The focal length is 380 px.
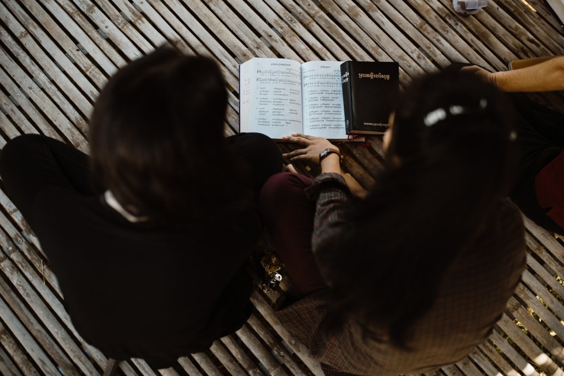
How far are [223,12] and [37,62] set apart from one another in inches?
29.2

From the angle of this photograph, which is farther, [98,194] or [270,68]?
[270,68]

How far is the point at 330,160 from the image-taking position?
126 cm

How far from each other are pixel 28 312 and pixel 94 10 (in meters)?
1.16

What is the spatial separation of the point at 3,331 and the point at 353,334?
123 centimetres

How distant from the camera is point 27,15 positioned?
1479 millimetres

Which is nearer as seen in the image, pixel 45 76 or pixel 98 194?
pixel 98 194

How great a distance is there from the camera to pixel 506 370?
137 cm

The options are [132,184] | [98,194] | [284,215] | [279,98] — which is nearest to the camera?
[132,184]

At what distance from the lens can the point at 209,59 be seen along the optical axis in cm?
77

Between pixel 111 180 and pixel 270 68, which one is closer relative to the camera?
pixel 111 180

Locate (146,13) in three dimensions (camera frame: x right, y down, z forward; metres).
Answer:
(-0.54, -0.69, 1.50)

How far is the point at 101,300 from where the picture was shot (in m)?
0.80

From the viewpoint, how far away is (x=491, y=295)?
777 mm

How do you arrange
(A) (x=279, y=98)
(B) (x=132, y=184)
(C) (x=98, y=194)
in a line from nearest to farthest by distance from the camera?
(B) (x=132, y=184), (C) (x=98, y=194), (A) (x=279, y=98)

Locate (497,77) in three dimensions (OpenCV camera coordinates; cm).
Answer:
(78, -40, 138)

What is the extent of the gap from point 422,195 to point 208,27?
1205 millimetres

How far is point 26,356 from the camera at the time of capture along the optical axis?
1312mm

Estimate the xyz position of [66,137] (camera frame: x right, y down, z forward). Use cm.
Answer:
(-81, -19, 142)

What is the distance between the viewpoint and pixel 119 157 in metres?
0.64

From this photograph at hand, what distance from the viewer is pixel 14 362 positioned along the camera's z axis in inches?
51.5

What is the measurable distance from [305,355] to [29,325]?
966 millimetres

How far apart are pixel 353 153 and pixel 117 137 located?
3.17 ft
